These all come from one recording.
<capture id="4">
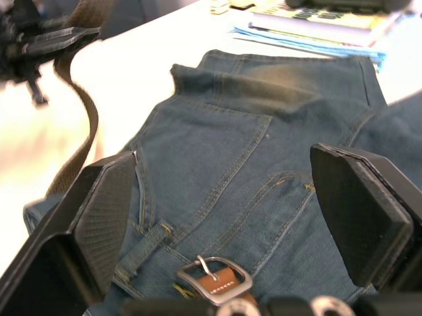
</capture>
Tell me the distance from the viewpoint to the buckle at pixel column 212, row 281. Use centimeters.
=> 18.1 cm
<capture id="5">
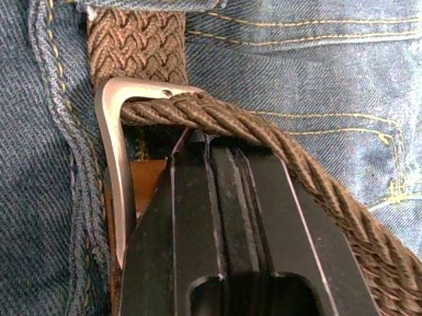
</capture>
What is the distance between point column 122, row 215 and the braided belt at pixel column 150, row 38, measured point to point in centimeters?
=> 4.4 cm
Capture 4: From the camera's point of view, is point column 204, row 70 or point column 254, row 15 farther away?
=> Point column 254, row 15
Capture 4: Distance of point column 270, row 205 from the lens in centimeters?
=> 22.7 cm
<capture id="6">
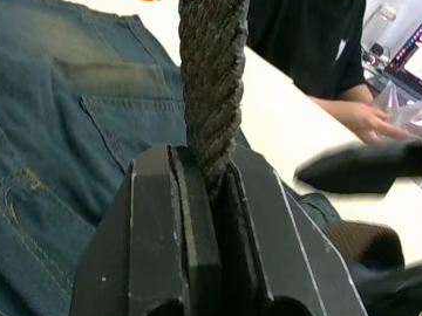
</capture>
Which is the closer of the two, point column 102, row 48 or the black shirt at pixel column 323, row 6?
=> Point column 102, row 48
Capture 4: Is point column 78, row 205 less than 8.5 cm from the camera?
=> Yes
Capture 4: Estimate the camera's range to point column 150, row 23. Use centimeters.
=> 64.6 cm
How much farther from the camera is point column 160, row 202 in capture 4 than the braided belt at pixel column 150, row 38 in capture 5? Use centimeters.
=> 14.0 cm
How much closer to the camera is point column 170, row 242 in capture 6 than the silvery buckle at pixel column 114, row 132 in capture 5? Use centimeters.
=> 2.7 cm
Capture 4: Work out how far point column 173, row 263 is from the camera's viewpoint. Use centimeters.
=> 19.6 cm
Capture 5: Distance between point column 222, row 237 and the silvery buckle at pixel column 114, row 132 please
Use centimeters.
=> 3.7 cm
